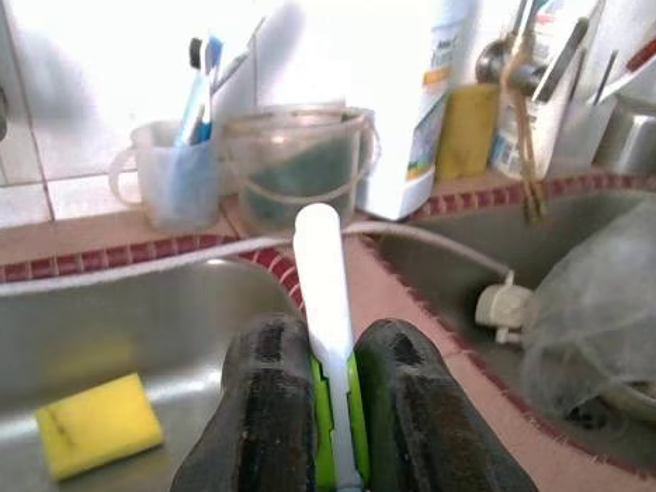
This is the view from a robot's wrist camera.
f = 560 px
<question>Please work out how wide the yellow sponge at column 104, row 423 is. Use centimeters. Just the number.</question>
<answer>9</answer>
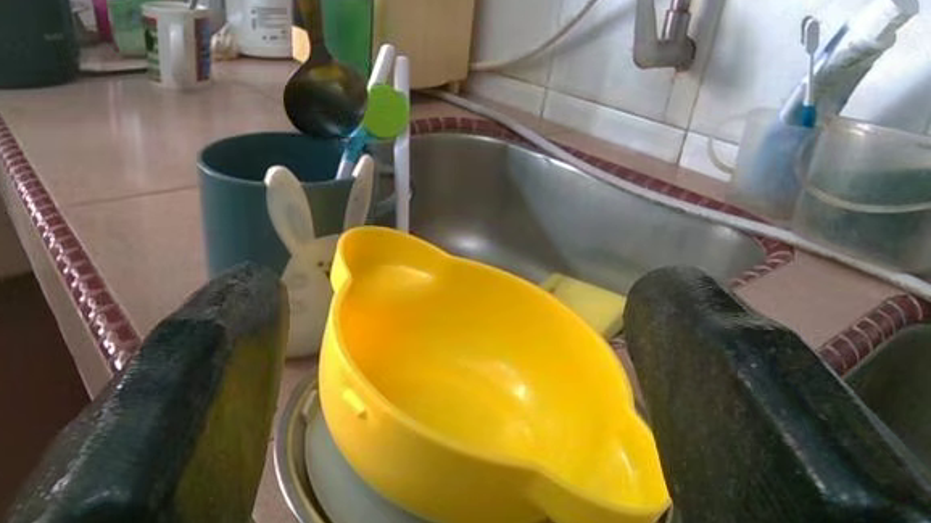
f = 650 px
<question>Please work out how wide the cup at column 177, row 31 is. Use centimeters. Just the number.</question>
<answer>7</answer>
